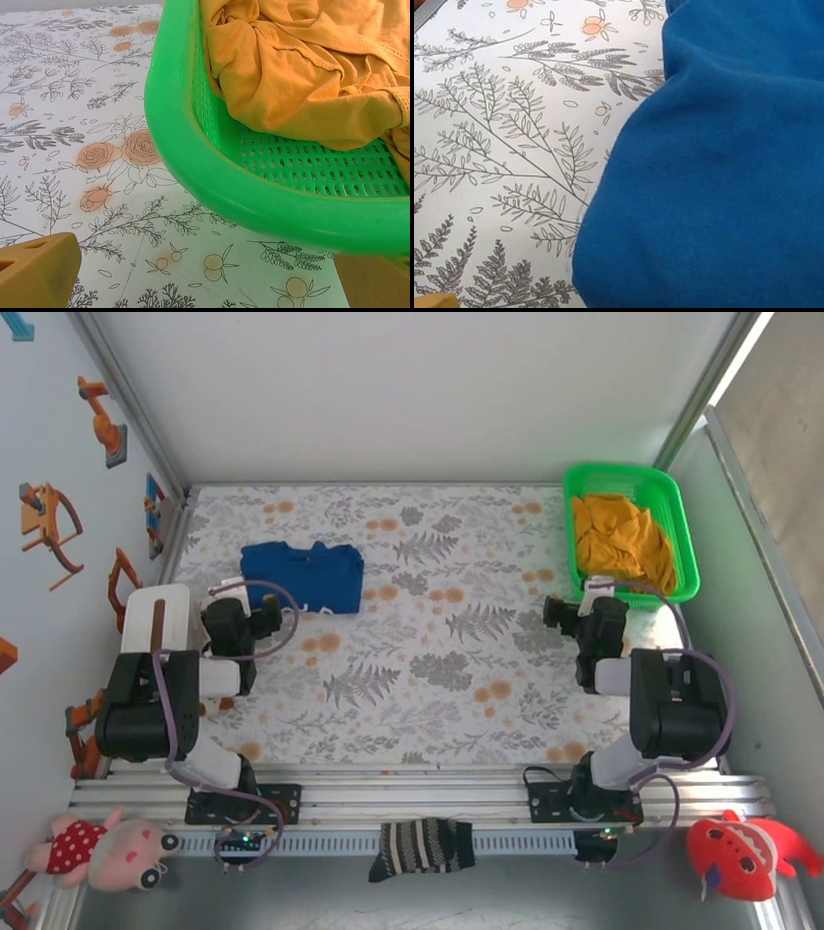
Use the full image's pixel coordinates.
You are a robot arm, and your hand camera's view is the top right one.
1. does the folded royal-blue t-shirt at <809, 163> sit closer to the lens than the surface at <430, 275> does
Yes.
2. does the surface at <617, 171> sit closer to the lens than the surface at <491, 142> does
Yes.
3. does the surface at <718, 154> sit closer to the lens than the surface at <540, 197> does
Yes.
4. Taking depth into account, what's the distance between the folded royal-blue t-shirt at <809, 163> and the surface at <507, 219>?
12 cm.
